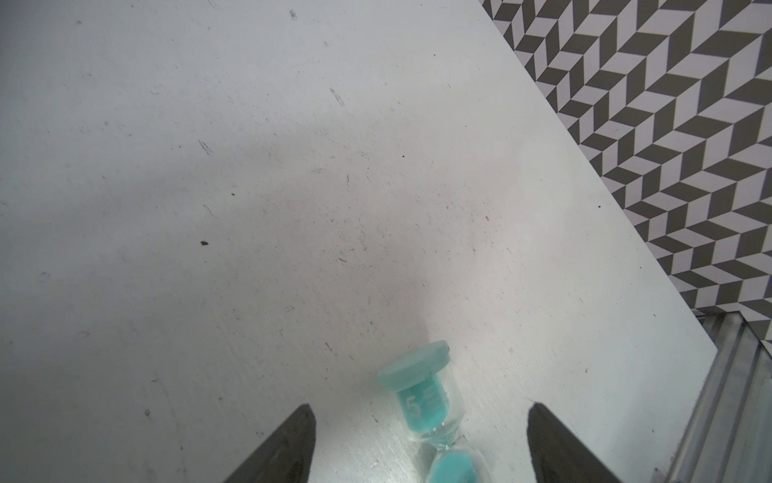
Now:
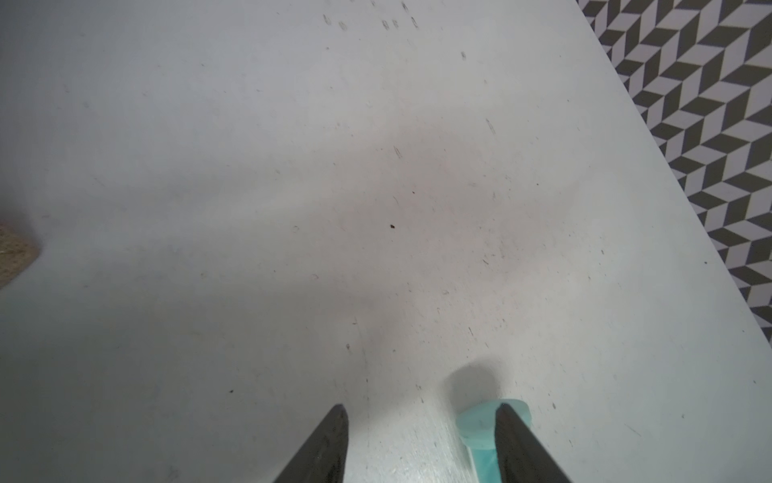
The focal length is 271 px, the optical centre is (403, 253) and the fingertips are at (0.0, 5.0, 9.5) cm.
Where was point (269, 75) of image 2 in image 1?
out of view
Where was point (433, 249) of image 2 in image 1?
[267, 259]
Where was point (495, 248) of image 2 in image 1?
[354, 240]
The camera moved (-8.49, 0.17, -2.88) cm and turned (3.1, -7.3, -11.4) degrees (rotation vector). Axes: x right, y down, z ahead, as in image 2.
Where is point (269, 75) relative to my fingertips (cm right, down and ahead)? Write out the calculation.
In image 1: out of view, so can't triangulate
Depth by eye ≈ 20.7 cm
Right of the camera ≈ -10.3 cm
Down from the camera ≈ -12.8 cm
Offset = (right, down, depth) - fingertips = (-10.3, -12.8, 20.7) - (0.0, 5.0, 9.5) = (-10.3, -17.8, 11.2) cm
Between the fingers? no
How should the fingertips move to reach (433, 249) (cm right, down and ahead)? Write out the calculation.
In image 1: (267, 259)
Lens distortion: small
With the camera's turn undone = (267, 259) rotated by (-3.1, 7.3, 11.4) degrees = (308, 251)
Disparity in x = 308 - 433 = -125 px
Pixels from centre = 308 - 403 = -95 px
Depth = (focal length · move right - pixels from centre · move ahead) / disparity = (271 · (-8.49) - (-95) · (-2.88)) / (-125) = (-2300.79 - 273.6) / (-125) = -2574.39 / (-125) = 20.6 cm
Right of the camera = (x - centre x) · depth / focal length = (433 - 403) · 20.6 / 271 = 2.3 cm
Down from the camera = (y - centre y) · depth / focal length = (249 - 253) · 20.6 / 271 = -0.3 cm
Offset = (right, down, depth) - fingertips = (2.3, -0.3, 20.6) - (0.0, 5.0, 9.5) = (2.3, -5.3, 11.1) cm
Between the fingers? no
